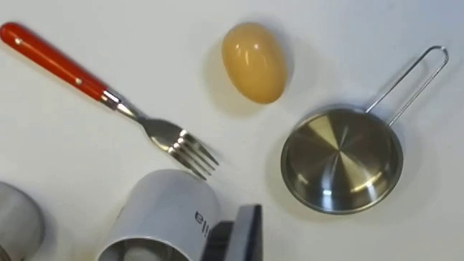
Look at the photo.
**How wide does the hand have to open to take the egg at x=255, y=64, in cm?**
4.4

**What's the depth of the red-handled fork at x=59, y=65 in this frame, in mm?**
405

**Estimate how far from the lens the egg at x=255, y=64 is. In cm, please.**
37.6

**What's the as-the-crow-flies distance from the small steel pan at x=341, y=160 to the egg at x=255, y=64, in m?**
0.107

